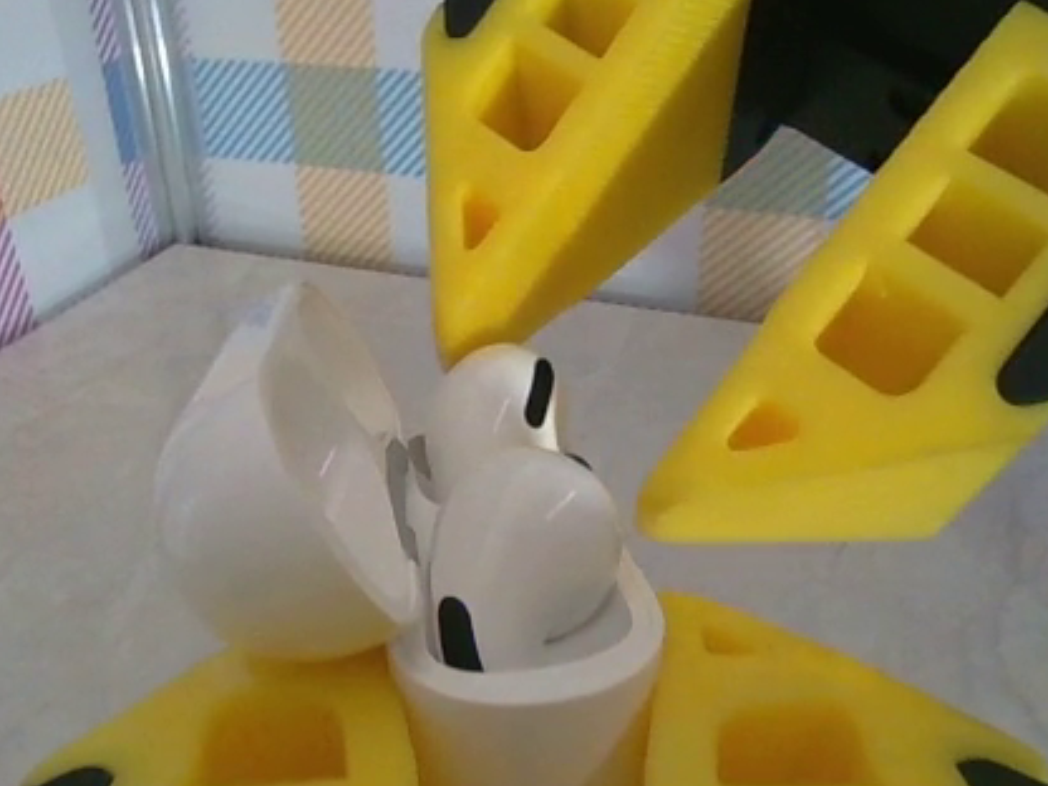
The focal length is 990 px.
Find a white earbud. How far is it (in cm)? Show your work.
Pixel: (527, 542)
Edges: (434, 549), (616, 575)
Size in the image = √((616 − 434)² + (575 − 549)²) = 184 px
True size ≈ 1.4 cm
Distance from the camera = focal length × true size ÷ size in the image = 990 × 1.4 ÷ 184 = 7.5 cm
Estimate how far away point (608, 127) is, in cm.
11.0
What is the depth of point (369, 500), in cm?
7.4
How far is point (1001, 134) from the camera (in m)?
0.098
